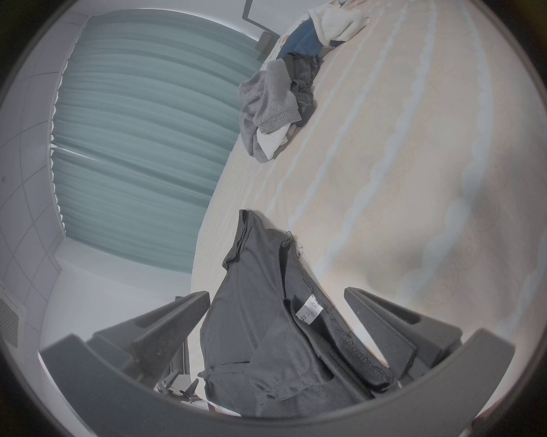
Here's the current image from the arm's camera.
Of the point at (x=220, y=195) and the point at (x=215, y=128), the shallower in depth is the point at (x=220, y=195).
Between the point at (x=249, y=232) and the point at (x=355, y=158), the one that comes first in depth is the point at (x=355, y=158).
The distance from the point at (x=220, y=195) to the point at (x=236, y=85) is 112.7 centimetres.
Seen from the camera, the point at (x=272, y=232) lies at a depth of 22.7 centimetres.
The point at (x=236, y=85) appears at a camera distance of 107.2 centimetres.
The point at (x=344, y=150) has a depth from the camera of 16.0 centimetres.
